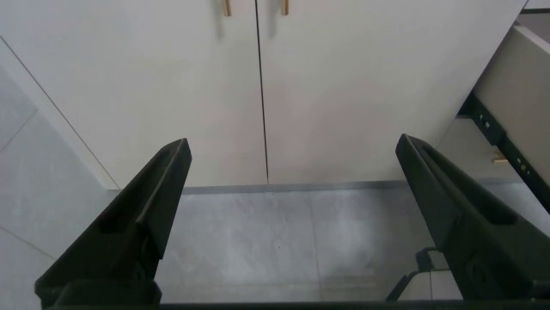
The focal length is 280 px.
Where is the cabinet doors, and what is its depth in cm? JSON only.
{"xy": [257, 86], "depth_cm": 51.8}
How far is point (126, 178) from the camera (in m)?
0.718
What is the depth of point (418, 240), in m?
0.773
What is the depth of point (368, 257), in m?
0.748
